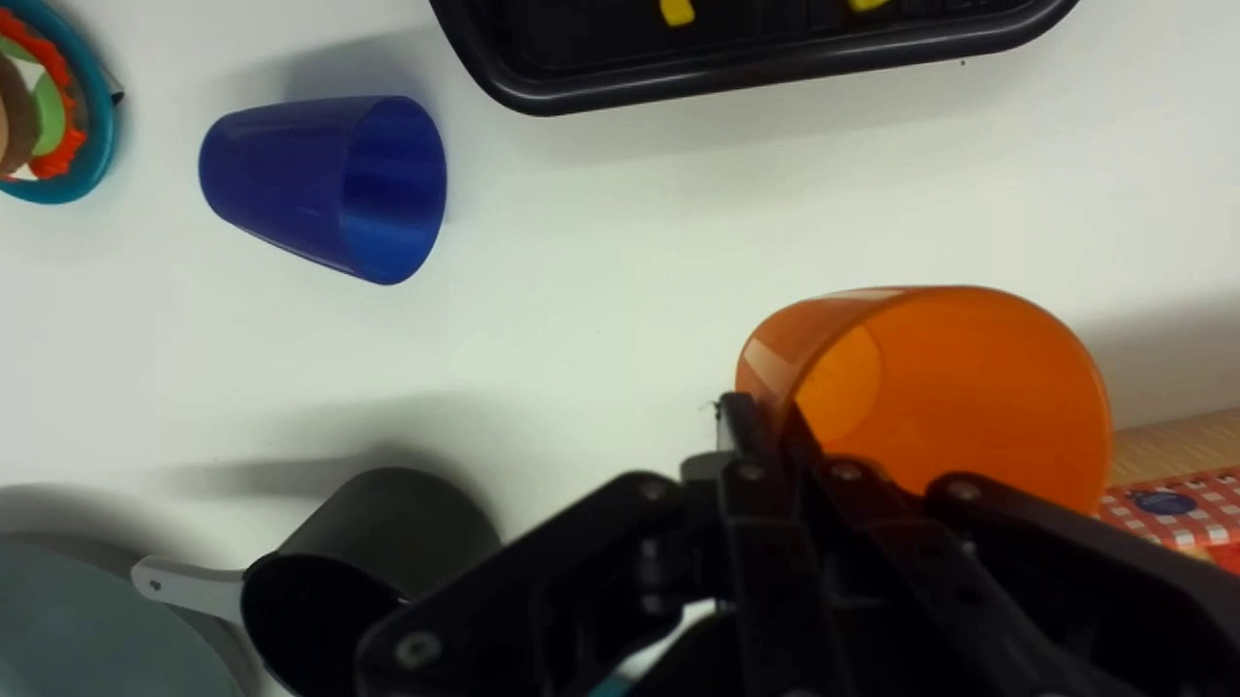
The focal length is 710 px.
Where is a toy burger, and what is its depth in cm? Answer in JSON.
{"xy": [58, 95], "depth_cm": 30.9}
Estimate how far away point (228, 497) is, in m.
0.426
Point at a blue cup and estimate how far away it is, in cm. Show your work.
Pixel: (325, 167)
Opposite edges: (323, 100), (323, 264)
Apparent span = 264 − 100 = 164 px
Real span ≈ 6.3 cm
Distance = focal length × real span ÷ apparent span = 710 × 6.3 ÷ 164 = 27.3 cm
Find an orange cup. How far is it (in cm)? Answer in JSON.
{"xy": [941, 380], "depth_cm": 20.1}
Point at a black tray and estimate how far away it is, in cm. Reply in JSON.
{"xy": [562, 56], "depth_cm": 29.9}
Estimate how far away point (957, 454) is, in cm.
19.5
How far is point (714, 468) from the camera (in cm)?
13.9
